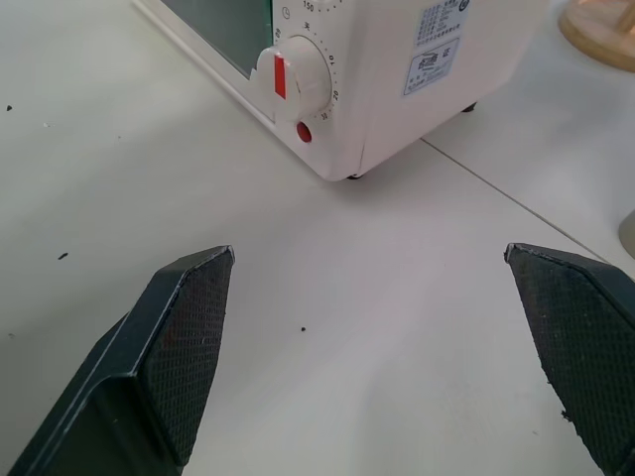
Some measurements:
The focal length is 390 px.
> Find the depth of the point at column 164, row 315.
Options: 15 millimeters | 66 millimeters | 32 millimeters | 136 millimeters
66 millimeters
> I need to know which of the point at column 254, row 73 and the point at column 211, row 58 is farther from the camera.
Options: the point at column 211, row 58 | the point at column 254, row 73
the point at column 211, row 58
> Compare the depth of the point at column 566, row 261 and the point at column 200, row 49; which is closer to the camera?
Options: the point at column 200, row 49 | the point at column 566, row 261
the point at column 566, row 261
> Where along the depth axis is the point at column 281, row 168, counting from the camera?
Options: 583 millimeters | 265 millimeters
265 millimeters
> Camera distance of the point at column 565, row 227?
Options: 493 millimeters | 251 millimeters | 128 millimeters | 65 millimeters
251 millimeters
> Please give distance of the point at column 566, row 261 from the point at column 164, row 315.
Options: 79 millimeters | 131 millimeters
79 millimeters
